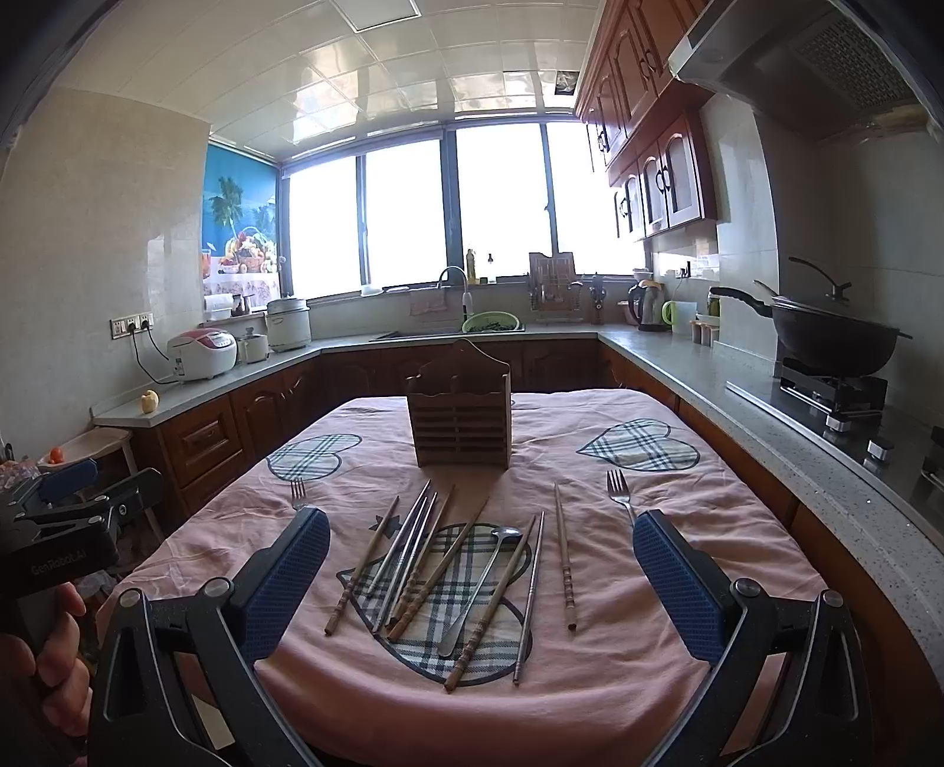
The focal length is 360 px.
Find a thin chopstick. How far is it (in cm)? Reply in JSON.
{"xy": [470, 648], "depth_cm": 22.5}
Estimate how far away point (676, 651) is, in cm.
19.2
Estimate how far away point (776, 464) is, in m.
0.346
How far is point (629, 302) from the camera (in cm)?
159.1
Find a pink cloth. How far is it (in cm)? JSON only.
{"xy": [597, 696], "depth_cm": 17.3}
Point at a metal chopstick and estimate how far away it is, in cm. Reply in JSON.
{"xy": [405, 528], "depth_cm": 37.9}
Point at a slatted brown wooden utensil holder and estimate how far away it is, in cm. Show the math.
Pixel: (460, 395)
Edge pixels: (459, 340), (459, 464)
Span in pixels = 464 − 340 = 124 px
Physical span ≈ 18.2 cm
Depth = focal length × physical span ÷ span in pixels = 360 × 18.2 ÷ 124 = 52.8 cm
